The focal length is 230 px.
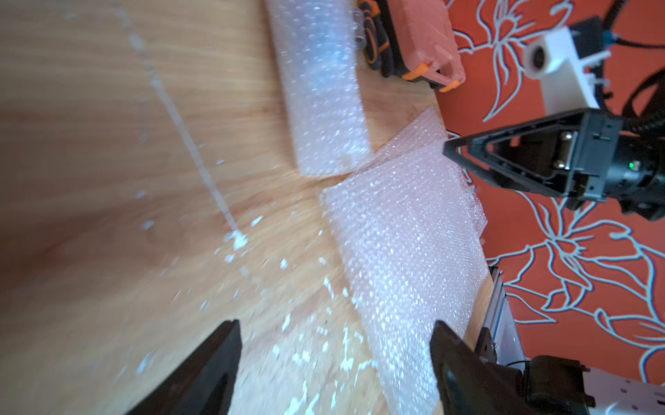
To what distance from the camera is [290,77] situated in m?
0.21

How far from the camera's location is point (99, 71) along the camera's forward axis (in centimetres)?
14.1

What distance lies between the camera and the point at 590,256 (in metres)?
0.52

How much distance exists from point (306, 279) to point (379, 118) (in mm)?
256

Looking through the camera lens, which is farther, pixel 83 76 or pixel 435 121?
pixel 435 121

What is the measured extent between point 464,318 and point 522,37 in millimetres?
556

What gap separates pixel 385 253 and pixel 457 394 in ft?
0.72

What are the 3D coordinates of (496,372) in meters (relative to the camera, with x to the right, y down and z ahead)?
(0.271, 0.272, 0.393)

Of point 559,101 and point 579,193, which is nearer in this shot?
point 579,193

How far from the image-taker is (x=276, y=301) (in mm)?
191

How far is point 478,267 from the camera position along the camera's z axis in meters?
0.50

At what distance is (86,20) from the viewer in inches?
5.56

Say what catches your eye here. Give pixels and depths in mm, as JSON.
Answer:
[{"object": "flat bubble wrap sheet", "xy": [406, 251], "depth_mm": 332}]

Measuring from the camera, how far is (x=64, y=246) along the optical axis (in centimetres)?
11.9

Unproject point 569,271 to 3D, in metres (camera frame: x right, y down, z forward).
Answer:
(0.549, 0.155, 0.545)

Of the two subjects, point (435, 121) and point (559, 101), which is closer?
point (559, 101)

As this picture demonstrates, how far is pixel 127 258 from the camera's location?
0.441 feet

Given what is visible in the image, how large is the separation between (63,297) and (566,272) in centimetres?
81.5
